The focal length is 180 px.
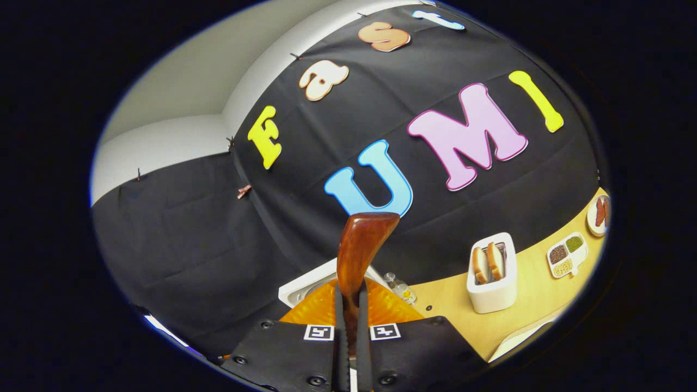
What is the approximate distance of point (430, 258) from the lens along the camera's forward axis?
0.625 metres

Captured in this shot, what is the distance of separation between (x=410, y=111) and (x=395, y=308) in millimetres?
601

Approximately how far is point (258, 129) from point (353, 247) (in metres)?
0.927

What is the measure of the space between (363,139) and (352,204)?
0.288 metres

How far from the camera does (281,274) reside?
81.8cm

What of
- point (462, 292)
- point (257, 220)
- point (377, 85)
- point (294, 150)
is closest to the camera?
point (462, 292)

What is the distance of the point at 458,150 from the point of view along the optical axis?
1.505 feet

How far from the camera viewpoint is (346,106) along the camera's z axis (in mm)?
581

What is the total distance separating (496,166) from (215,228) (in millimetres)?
1385

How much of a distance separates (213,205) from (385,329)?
3.763ft

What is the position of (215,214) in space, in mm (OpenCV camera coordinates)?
(-819, 97, 839)

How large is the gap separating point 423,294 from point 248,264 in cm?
92.9

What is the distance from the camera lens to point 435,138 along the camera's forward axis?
1.583 ft

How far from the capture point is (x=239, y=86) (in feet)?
2.872

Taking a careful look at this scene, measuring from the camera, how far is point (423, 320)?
6.0 cm

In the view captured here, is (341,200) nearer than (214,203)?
Yes

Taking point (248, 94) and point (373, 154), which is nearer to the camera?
point (373, 154)

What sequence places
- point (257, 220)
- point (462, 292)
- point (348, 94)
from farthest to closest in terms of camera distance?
1. point (257, 220)
2. point (348, 94)
3. point (462, 292)

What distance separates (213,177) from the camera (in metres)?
0.876

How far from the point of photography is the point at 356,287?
10.3 centimetres

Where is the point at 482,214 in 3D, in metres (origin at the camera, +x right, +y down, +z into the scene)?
(0.461, 0.057, 0.476)

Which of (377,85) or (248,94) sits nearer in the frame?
(377,85)

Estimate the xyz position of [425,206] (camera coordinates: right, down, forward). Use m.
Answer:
(0.267, 0.023, 0.576)
